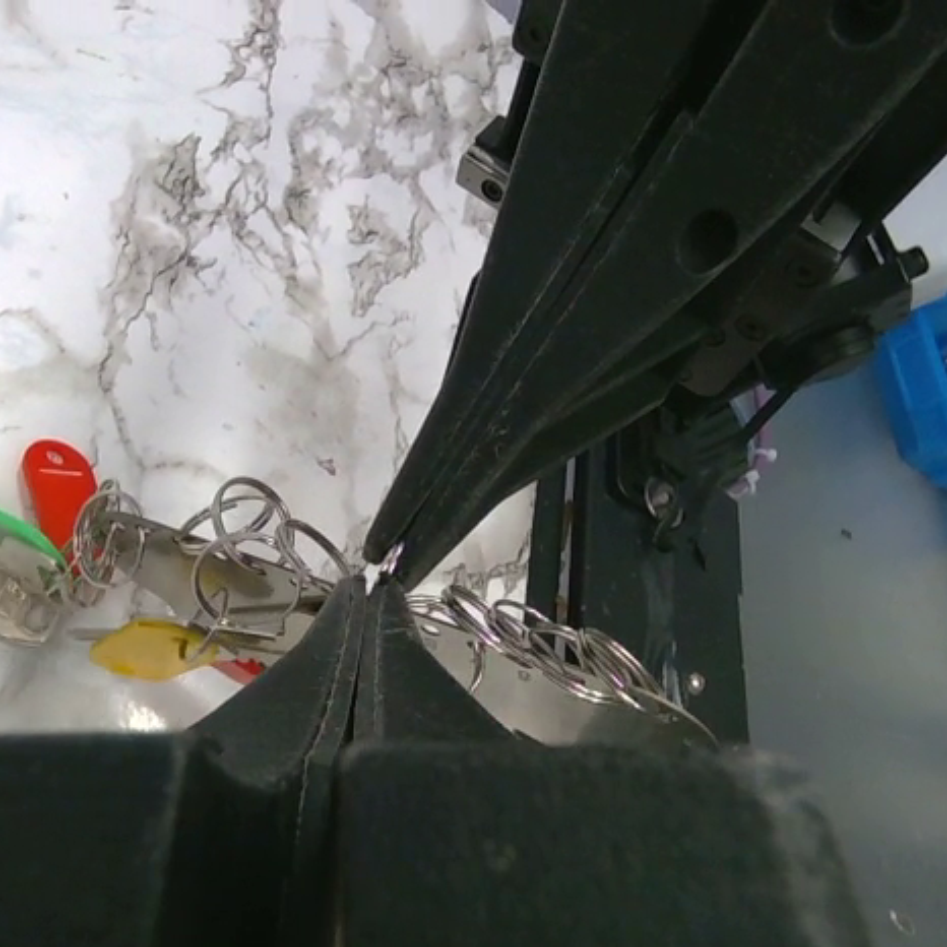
For the fingers to line up with the red-headed key, the hand should shift 9.8 cm to the left.
The forward offset of the red-headed key from the gripper's fingertips along the gripper's axis is 7.7 cm.
